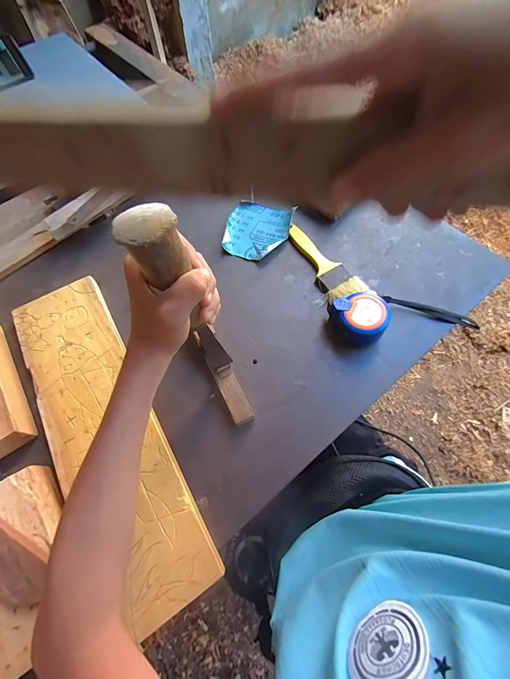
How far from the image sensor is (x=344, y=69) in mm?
113

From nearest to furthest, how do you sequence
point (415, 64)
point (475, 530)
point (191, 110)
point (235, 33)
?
point (415, 64)
point (191, 110)
point (475, 530)
point (235, 33)

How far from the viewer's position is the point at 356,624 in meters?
0.217

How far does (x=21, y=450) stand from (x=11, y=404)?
0.194 ft

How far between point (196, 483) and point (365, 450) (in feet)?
0.931

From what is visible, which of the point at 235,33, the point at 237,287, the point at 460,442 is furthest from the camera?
the point at 235,33

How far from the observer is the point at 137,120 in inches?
5.36

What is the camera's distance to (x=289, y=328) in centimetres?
41.9

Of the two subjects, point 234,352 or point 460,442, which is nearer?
point 234,352

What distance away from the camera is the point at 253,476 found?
34.7cm

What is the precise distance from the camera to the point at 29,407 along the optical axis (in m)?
0.378

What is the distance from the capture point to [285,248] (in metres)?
0.469

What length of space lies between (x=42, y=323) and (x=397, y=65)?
1.498 feet

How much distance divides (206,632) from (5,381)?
918mm

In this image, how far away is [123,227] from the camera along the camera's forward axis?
0.185 meters

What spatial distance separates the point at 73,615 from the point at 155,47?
1.396 meters

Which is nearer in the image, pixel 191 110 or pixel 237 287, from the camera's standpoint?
pixel 191 110

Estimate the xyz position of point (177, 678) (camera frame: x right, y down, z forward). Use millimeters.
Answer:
(-205, 896, 819)

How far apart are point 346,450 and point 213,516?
10.13 inches

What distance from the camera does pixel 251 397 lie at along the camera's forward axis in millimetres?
379

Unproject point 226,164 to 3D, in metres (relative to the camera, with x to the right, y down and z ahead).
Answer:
(-0.013, -0.083, 0.148)

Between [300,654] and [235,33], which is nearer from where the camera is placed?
[300,654]

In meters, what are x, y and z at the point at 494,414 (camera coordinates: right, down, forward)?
(0.796, 0.249, 1.033)
